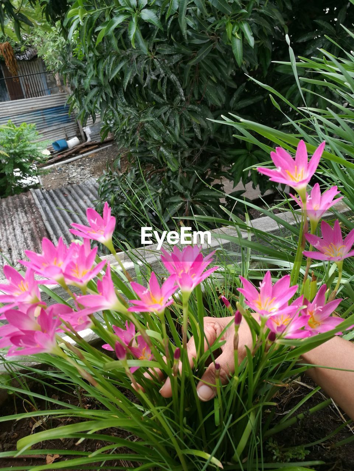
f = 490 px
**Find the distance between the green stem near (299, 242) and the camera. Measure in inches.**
~22.8 in

